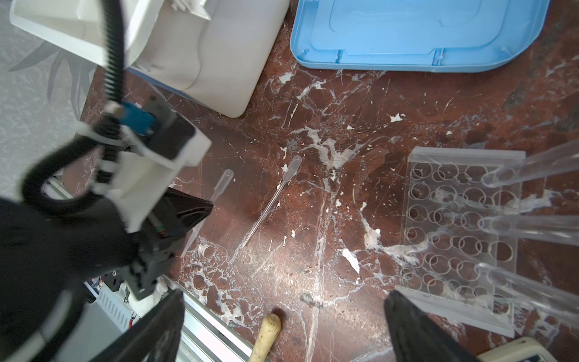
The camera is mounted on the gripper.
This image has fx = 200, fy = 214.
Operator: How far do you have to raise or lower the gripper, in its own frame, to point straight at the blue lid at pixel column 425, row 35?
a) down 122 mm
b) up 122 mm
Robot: b
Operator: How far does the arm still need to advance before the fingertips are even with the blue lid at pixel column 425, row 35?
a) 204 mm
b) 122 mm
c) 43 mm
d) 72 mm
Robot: a
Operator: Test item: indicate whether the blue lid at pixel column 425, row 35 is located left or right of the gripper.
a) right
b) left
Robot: a
